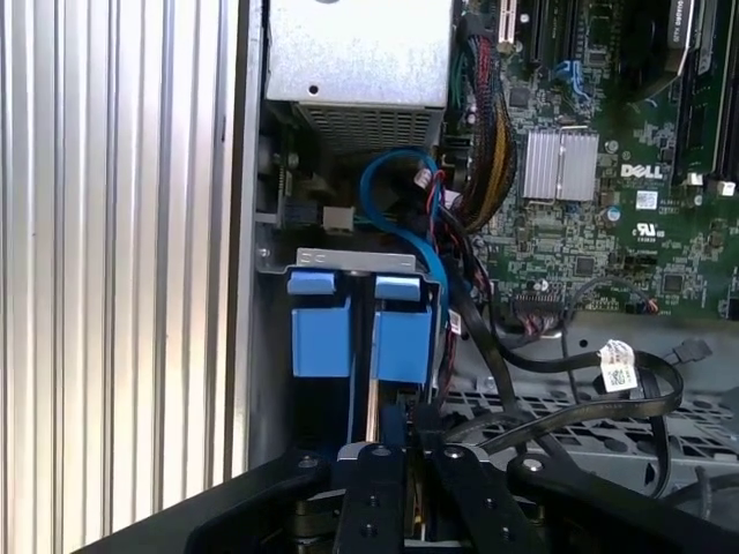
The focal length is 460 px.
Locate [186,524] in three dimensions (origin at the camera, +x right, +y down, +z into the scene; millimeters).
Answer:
(-34, 45, 84)

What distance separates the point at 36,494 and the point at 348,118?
385 millimetres

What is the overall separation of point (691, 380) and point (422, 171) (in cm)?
24.2

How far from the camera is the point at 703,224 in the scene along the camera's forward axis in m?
0.290

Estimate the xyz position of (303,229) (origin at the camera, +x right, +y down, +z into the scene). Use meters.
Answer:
(-0.028, -0.022, 0.192)

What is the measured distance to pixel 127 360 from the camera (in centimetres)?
34.0

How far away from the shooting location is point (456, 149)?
283 millimetres

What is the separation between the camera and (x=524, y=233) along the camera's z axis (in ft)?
0.964

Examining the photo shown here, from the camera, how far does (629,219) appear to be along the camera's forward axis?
0.291m

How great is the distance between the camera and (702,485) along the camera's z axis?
18.5 cm

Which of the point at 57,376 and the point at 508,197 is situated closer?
the point at 508,197

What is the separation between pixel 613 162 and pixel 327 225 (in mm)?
195

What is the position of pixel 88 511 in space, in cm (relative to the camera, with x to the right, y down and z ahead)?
(-22.0, 17.9, 35.1)

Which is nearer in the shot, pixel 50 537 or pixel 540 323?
pixel 540 323

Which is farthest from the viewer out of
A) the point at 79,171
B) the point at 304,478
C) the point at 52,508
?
the point at 52,508

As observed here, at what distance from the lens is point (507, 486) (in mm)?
100

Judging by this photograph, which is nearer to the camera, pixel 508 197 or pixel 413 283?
pixel 413 283

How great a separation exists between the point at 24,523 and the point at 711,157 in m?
0.543

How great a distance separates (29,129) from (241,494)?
1.174 ft

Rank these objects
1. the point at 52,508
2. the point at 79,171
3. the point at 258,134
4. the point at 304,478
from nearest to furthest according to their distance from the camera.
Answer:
the point at 304,478, the point at 258,134, the point at 79,171, the point at 52,508

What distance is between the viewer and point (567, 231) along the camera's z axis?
29.4cm

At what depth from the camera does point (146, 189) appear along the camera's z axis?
32.9cm

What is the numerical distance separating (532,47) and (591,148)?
0.233 ft
